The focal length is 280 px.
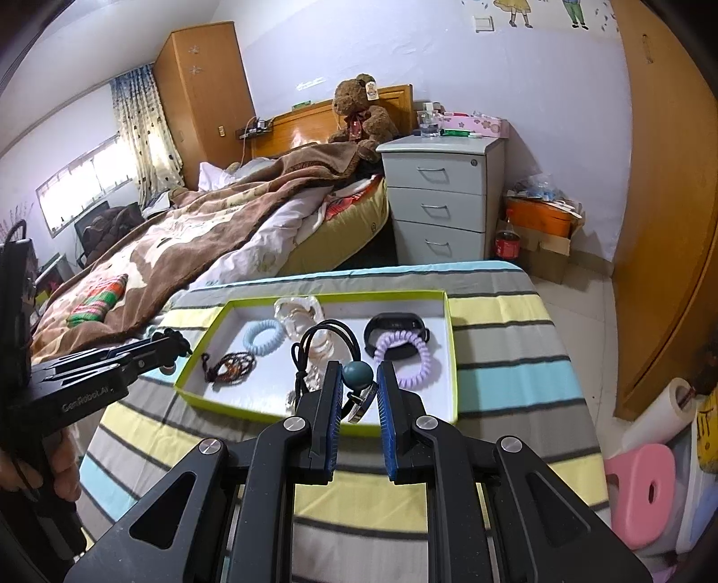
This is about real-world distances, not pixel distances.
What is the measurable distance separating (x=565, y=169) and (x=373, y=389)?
132.0 cm

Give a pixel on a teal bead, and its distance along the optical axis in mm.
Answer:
(358,373), 115 mm

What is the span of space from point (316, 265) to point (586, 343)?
3.287 ft

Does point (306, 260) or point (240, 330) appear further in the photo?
point (306, 260)

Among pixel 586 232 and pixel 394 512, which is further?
pixel 586 232

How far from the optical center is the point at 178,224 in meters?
1.152

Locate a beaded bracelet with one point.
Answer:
[231, 366]

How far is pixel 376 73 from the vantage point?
110.5cm

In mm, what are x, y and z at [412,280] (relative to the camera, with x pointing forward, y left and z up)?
(357, -72, 27)

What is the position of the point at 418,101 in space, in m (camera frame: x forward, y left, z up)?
(1.083, -0.301, 0.990)

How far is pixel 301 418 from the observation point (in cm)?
7.7

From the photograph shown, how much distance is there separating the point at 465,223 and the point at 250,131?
176.5cm

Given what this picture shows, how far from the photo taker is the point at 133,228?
1717 mm

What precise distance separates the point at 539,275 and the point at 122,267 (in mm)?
1821

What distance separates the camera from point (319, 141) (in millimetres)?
1531

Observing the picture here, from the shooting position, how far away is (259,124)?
65.20 inches

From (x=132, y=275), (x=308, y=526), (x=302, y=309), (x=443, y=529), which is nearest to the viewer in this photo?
(x=443, y=529)

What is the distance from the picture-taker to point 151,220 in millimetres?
1466

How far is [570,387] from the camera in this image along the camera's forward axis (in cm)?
19.0
